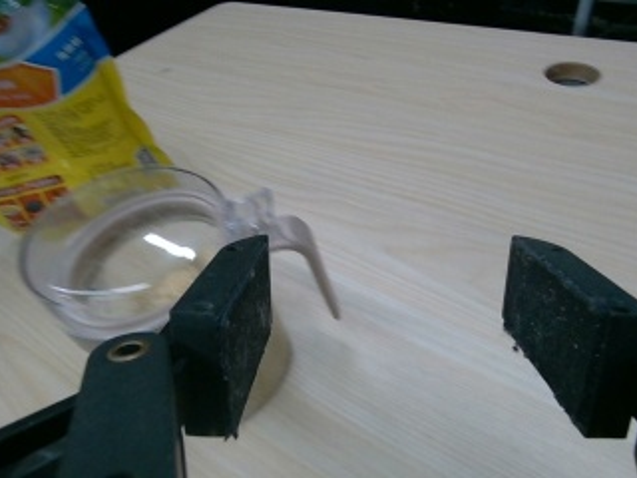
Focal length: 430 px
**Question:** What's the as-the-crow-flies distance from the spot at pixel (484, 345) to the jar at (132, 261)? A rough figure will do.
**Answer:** about 180 mm

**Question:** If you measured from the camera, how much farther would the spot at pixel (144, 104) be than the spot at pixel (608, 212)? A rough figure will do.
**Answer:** about 219 mm

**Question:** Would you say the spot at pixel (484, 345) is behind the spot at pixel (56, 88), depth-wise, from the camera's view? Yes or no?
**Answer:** no

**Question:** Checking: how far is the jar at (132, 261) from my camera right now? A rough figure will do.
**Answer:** about 207 mm

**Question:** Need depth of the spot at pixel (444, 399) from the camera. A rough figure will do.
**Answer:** about 207 mm

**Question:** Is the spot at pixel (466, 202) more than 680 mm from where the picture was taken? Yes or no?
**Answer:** no

